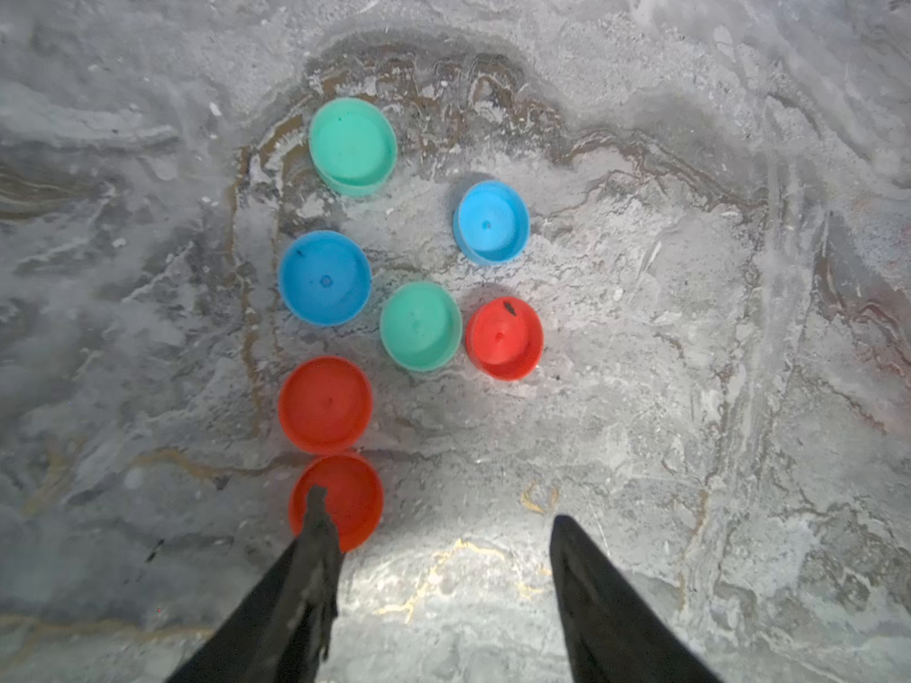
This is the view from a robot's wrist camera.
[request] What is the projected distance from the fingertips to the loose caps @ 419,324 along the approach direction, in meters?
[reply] 0.048 meters
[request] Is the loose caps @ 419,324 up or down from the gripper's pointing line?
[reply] up
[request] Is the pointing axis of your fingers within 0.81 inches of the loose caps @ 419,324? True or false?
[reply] false
